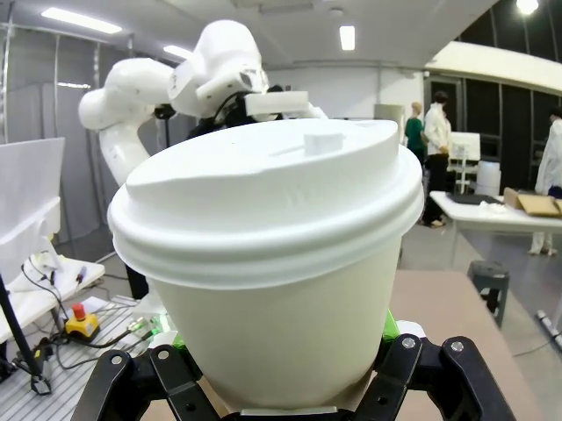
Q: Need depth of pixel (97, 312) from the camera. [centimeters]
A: 88.5
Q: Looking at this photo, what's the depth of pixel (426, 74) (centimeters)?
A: 537.3
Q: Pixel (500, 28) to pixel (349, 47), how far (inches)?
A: 132.4
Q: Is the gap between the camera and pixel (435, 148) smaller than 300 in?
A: Yes
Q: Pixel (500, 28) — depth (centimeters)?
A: 438.4
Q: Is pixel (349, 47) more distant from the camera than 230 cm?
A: Yes
